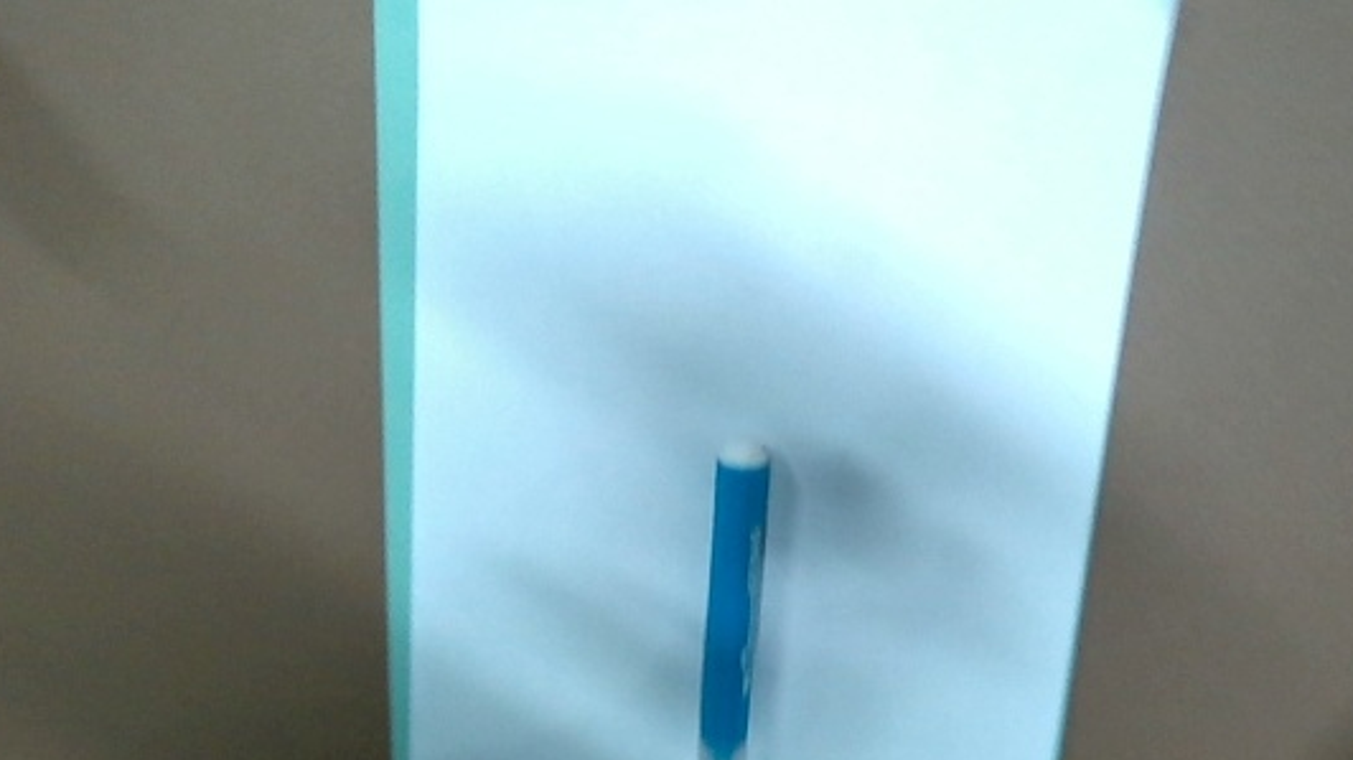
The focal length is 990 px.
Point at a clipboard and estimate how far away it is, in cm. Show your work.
Pixel: (769, 395)
Edge pixels: (383, 395), (1104, 445)
Size in the image = √((1104 - 383)² + (445 - 395)²) = 723 px
Real size ≈ 22.1 cm
Depth = focal length · real size / size in the image = 990 · 22.1 / 723 = 30.3 cm
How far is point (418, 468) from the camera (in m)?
0.309
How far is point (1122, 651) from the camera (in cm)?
31.0
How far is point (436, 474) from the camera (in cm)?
30.9
